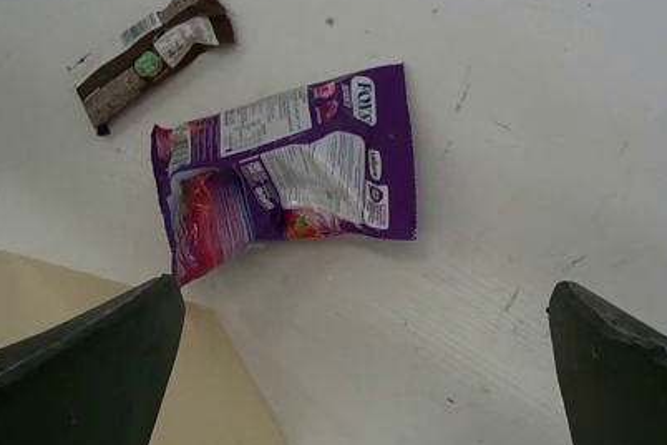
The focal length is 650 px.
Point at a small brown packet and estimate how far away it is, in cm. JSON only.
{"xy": [168, 39], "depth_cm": 44.6}
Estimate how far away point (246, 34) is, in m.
0.465
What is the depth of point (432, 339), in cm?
39.0
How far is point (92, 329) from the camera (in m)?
0.107
